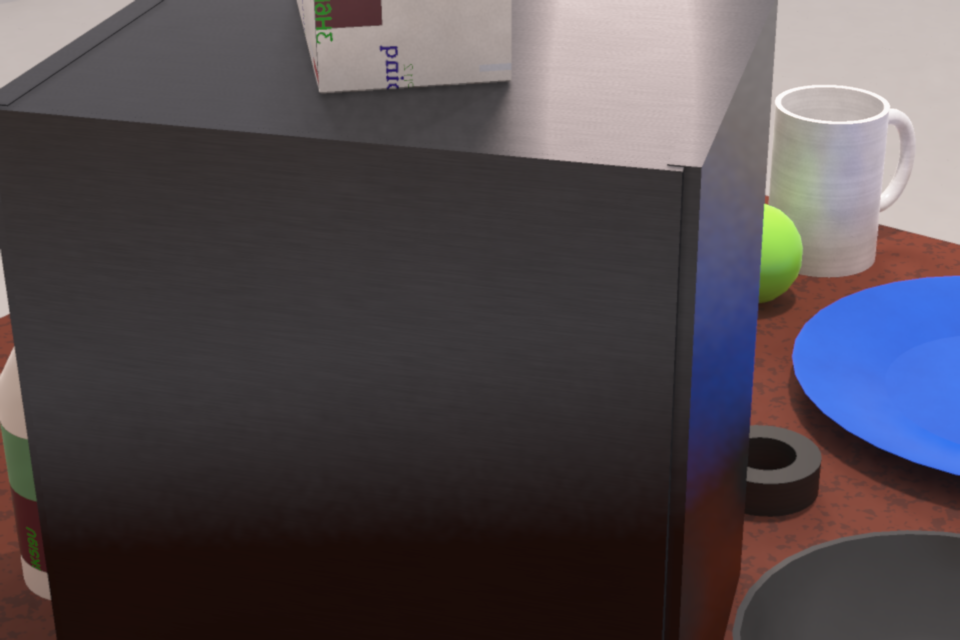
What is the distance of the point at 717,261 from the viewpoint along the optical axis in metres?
0.606

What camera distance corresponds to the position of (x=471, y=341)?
585 mm

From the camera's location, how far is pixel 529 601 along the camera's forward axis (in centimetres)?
62.5

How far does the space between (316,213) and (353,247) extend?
0.053 ft

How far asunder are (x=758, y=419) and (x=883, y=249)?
24.3 cm

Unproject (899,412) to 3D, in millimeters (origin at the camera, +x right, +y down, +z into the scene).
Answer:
(223, 49, 951)

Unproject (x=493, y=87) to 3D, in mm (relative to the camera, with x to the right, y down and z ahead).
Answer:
(5, -79, 609)

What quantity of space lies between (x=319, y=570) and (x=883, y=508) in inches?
13.57

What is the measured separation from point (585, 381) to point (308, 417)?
10.1 centimetres

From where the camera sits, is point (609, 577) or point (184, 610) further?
point (184, 610)

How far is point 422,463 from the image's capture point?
2.006ft

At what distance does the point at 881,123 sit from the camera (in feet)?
3.538

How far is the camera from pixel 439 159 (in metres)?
0.559

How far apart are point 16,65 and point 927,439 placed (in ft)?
11.098

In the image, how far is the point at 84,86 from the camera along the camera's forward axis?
2.015 feet

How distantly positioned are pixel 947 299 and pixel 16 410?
0.554 meters

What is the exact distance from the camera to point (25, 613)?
31.73 inches

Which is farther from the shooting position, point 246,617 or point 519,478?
point 246,617

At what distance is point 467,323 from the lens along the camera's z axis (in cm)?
58.2

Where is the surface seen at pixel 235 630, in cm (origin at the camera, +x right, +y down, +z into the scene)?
(-9.1, 11.6, 66.8)
